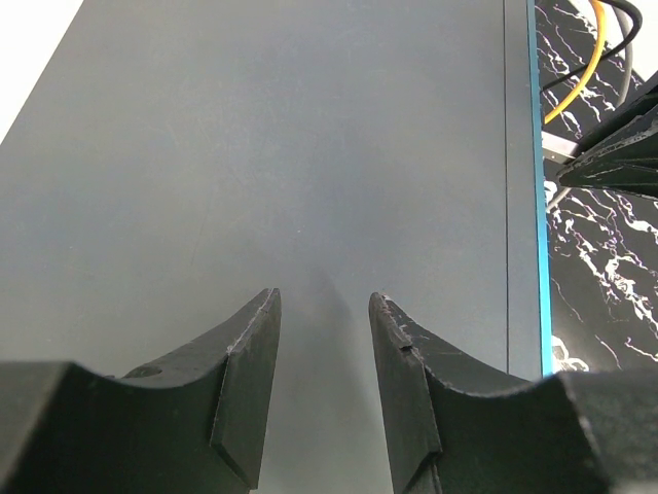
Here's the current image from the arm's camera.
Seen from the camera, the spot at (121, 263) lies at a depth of 6.8 in.
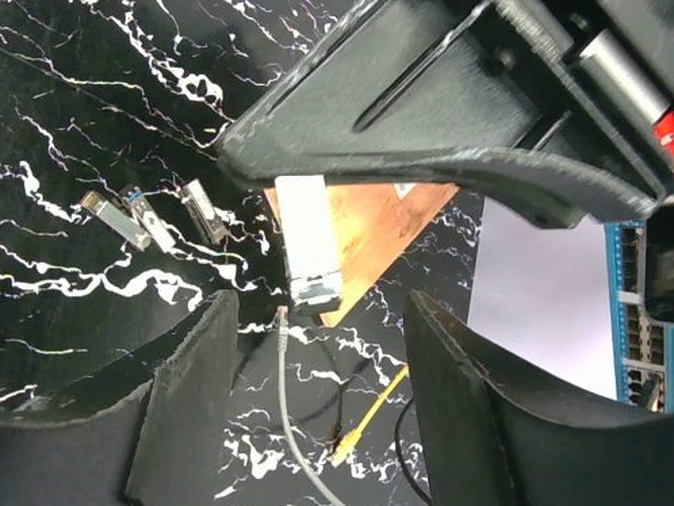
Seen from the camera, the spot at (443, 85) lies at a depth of 5.9 in.
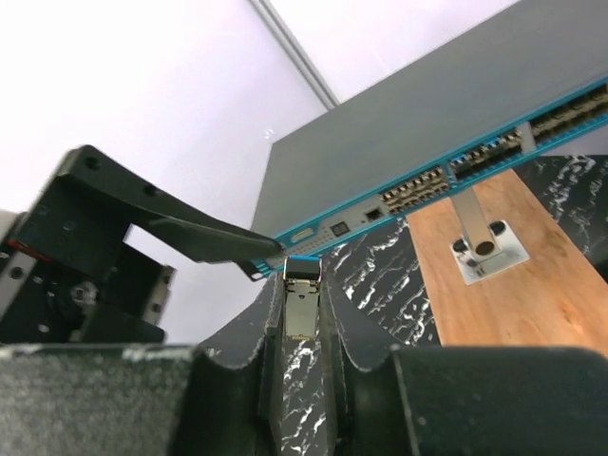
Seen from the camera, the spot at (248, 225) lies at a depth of 37.2 in.
